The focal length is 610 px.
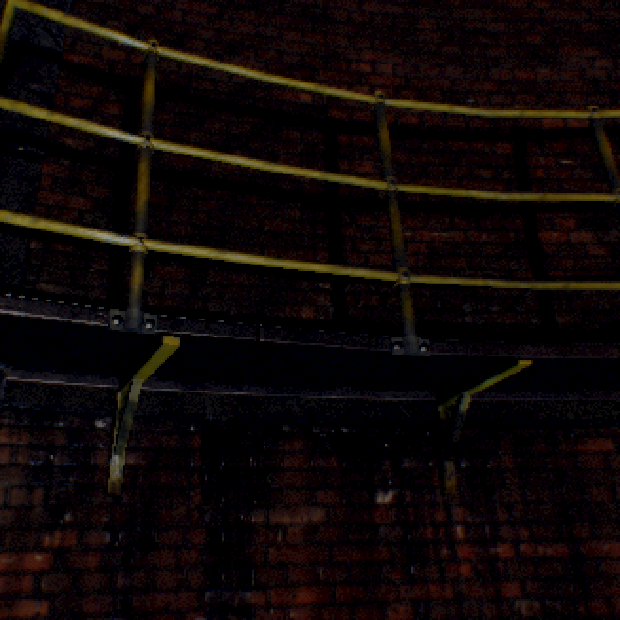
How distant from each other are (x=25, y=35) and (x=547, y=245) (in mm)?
3533

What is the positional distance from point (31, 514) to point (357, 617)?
1728 millimetres

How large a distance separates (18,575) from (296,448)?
1.52 m

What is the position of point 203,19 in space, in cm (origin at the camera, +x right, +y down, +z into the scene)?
(-71, -195, 380)

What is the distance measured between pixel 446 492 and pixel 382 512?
1.27 feet

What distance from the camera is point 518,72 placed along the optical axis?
4.40 meters

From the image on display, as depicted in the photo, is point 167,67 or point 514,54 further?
point 514,54

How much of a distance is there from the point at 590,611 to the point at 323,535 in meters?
1.48

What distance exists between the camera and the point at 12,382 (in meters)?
2.86

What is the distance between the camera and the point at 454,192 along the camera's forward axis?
2.96 m

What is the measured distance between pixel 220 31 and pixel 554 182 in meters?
2.52

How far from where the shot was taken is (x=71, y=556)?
2.91 meters

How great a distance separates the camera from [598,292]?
420 centimetres

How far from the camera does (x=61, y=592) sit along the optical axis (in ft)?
9.36

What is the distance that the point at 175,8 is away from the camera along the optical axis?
3.71m

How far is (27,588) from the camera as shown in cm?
278

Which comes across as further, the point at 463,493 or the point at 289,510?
the point at 463,493

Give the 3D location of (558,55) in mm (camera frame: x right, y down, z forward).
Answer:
(1778, -1860, 4433)

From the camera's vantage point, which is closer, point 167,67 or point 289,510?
point 289,510

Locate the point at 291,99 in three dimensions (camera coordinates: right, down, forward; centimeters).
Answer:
(-14, -144, 400)

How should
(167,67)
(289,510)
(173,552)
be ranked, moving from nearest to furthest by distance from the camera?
(173,552) → (289,510) → (167,67)

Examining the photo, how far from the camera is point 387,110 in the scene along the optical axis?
165 inches

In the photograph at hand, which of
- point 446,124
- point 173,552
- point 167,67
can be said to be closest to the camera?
point 173,552
